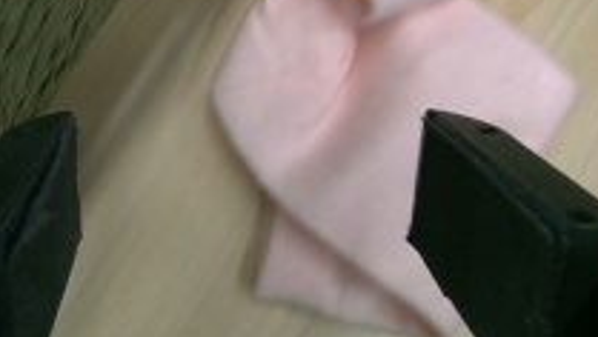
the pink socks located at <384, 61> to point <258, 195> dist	4.9 cm
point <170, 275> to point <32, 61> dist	6.5 cm
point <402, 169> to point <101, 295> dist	8.4 cm
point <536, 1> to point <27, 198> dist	17.7 cm
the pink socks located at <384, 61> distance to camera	17.1 cm
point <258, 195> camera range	16.7 cm
